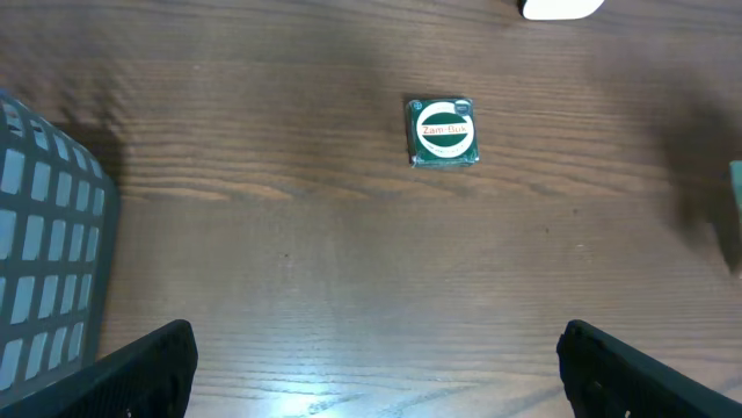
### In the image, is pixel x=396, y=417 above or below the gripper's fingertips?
Below.

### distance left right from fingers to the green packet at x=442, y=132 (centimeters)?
6.5 cm right.

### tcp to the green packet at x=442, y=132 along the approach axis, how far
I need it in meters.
About 0.286 m.

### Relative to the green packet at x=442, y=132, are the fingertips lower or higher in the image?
Lower.

